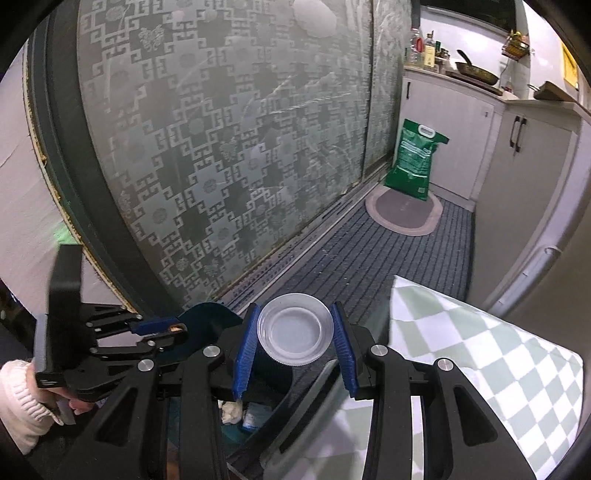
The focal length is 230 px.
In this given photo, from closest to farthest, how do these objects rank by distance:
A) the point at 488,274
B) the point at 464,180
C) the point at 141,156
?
the point at 141,156 → the point at 488,274 → the point at 464,180

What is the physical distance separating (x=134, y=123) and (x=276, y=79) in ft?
0.974

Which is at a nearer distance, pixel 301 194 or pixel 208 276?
pixel 208 276

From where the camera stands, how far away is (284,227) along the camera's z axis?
0.649 metres

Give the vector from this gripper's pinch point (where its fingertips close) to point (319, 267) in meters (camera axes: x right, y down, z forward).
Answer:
(0.085, 0.027, 0.661)

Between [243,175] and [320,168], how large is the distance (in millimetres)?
302

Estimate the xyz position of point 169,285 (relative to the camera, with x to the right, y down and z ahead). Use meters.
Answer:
(-0.252, 0.074, 0.403)

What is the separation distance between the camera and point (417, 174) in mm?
1051

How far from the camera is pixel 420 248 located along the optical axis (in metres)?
0.841

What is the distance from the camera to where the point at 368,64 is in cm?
59.1

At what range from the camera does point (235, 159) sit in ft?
1.331

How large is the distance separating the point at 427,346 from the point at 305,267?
0.652 meters

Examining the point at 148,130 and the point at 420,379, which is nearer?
the point at 420,379

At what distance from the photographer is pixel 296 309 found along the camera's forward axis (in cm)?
12.1

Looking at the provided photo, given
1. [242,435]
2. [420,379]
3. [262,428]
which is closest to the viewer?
[420,379]

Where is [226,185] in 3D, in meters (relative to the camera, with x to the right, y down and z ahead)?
(-0.134, -0.124, 0.418)

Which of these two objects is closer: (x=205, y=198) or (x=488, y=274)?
(x=205, y=198)

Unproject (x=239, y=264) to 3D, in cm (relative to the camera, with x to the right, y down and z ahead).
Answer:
(-13.8, 3.8, 56.0)

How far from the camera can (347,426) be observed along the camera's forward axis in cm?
9.8

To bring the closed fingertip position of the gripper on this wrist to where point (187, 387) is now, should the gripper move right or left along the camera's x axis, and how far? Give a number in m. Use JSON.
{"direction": "left", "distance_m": 0.035}

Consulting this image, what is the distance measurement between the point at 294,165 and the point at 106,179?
0.442 m

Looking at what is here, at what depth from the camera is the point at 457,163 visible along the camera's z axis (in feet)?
3.141

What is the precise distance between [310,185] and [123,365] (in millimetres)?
634

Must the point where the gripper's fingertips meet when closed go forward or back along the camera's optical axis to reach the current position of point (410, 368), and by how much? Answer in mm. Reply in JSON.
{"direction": "back", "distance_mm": 63}

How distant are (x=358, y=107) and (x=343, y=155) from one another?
0.198 meters

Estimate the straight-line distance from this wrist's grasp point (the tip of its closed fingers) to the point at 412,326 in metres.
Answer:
0.092

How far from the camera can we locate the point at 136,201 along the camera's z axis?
0.921 ft
